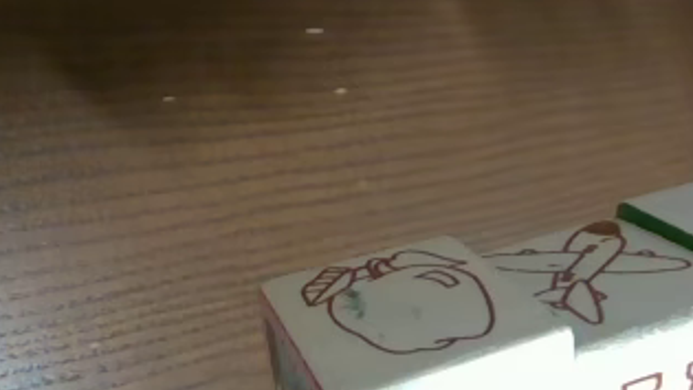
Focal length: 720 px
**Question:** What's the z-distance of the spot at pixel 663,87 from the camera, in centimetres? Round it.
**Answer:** 30

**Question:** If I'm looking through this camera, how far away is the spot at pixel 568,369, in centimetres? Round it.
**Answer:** 9

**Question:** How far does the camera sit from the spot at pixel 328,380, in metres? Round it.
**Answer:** 0.08

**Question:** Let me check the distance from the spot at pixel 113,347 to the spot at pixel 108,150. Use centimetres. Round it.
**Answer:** 5

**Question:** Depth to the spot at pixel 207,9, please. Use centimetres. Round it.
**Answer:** 16

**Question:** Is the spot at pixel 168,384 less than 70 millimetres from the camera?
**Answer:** No

